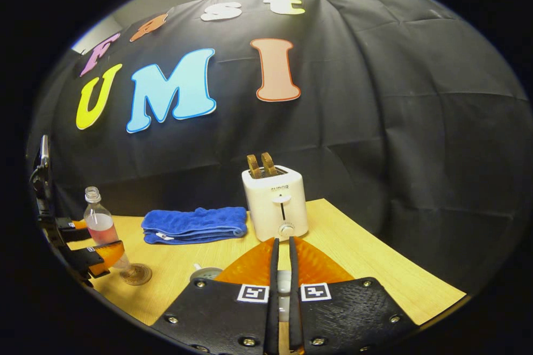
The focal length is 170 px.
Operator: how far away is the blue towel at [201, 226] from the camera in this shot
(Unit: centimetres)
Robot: 38.1 cm.
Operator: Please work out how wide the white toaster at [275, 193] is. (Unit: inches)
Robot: 4.6 in.
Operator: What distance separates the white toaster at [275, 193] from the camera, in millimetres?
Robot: 327 mm.
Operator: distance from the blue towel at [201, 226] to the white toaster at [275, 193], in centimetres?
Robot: 23.2 cm.
